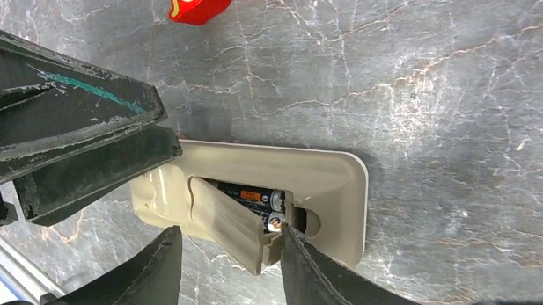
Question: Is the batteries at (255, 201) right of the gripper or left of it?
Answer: right

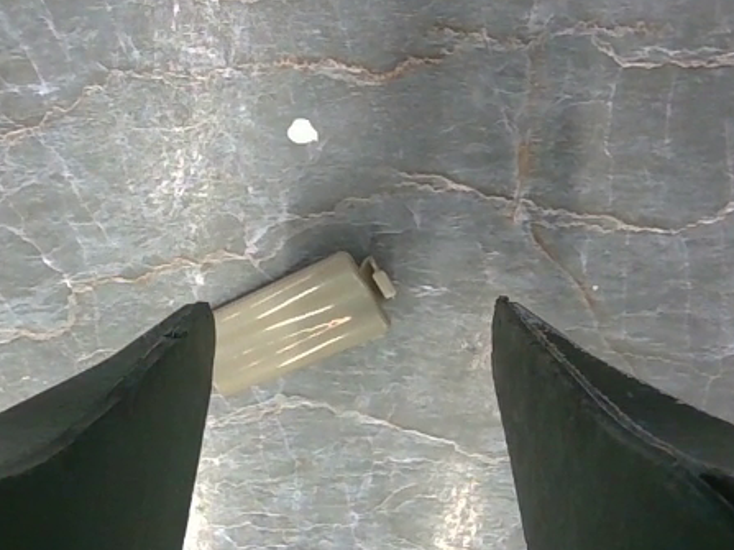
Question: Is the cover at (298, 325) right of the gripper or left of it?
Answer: left

